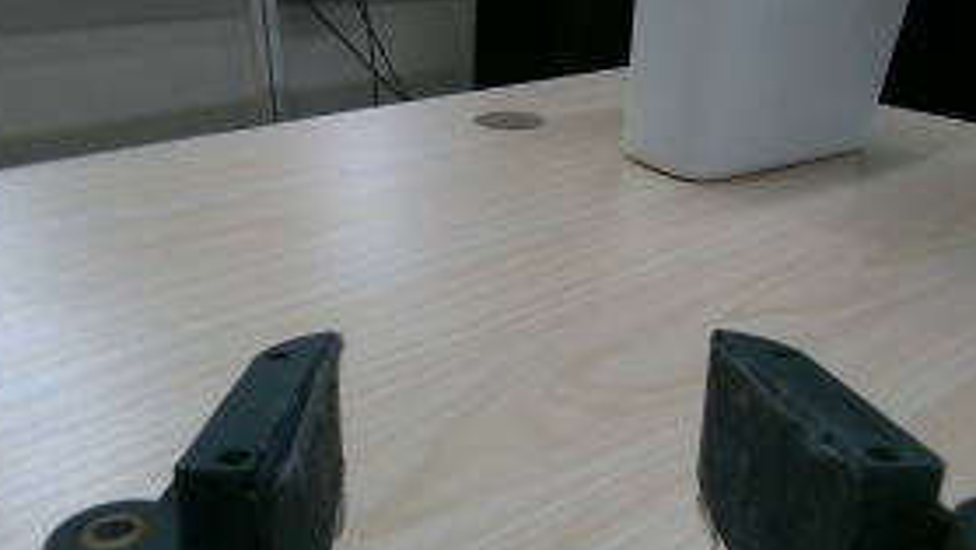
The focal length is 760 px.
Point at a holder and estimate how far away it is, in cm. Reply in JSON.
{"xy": [771, 54], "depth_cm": 36.7}
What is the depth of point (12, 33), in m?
1.37
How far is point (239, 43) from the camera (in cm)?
160.2
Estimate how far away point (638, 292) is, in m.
0.29
